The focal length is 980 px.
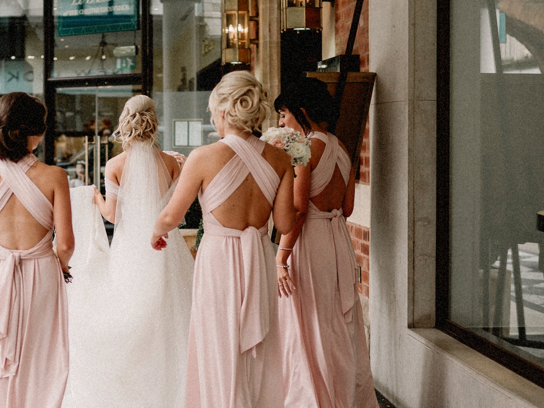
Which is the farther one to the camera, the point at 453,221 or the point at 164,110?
the point at 164,110

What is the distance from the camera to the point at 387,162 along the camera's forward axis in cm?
546

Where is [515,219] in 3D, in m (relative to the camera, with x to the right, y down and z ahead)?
(1.12, 0.08, 4.68)

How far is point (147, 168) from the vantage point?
16.5ft

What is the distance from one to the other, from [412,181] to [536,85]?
35.0 inches

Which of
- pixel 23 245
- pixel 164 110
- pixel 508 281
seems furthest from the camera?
pixel 164 110

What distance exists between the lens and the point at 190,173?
3.88m

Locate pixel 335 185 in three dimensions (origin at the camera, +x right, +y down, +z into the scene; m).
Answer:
(0.30, -0.08, 4.75)

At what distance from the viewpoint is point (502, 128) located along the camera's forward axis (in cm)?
487

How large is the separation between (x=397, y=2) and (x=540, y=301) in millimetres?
1855

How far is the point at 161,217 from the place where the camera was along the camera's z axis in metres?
3.99

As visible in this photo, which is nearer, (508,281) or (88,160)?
(508,281)

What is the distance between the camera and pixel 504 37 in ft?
15.8

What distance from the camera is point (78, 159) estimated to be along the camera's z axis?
1337 cm

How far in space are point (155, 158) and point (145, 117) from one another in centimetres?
22

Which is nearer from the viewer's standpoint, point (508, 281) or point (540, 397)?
point (540, 397)

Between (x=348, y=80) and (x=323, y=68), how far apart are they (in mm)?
517

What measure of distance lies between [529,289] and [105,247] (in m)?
2.17

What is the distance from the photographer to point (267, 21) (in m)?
9.77

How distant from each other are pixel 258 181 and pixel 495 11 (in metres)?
1.74

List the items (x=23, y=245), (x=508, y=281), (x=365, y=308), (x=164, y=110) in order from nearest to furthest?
(x=23, y=245) → (x=508, y=281) → (x=365, y=308) → (x=164, y=110)

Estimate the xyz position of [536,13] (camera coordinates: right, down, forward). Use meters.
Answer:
(1.16, -0.84, 4.53)

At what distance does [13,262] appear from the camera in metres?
3.74
